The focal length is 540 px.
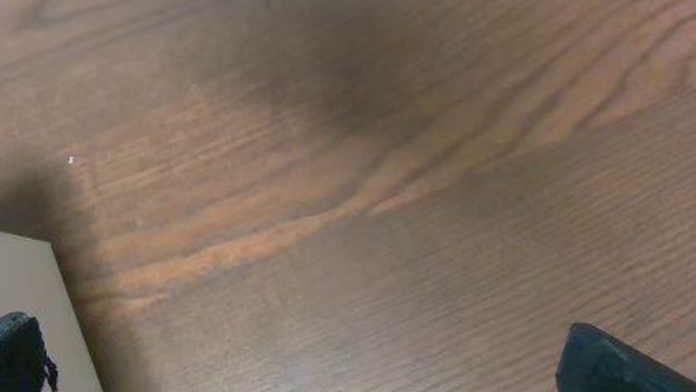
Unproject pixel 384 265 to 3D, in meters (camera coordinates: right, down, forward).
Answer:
(0.022, 0.043, 0.346)

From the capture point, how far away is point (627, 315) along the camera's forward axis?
33.6 cm

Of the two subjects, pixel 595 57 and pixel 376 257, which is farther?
pixel 595 57

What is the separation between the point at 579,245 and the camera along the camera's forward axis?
13.58 inches

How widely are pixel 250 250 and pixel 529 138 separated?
196 millimetres

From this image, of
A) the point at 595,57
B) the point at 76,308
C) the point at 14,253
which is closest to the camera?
the point at 14,253

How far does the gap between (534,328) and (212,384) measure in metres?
0.20

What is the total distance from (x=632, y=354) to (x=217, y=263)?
29.5cm

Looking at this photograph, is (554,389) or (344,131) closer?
(554,389)

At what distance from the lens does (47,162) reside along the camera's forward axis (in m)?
0.37

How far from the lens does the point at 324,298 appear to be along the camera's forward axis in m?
0.34

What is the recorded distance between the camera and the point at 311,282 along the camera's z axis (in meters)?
0.34

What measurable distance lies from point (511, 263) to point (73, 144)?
31.0cm

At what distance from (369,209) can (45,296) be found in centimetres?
21.0

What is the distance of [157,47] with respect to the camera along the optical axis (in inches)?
15.15

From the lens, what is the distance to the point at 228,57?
0.38m

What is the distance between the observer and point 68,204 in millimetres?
361

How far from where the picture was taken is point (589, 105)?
364mm

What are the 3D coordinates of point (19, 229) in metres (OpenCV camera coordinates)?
(-0.232, 0.024, 0.359)

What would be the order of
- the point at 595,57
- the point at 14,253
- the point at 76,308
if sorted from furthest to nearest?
the point at 595,57
the point at 76,308
the point at 14,253

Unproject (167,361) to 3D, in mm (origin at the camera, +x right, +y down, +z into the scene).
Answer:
(-115, 105, 337)

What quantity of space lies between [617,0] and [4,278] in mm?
428
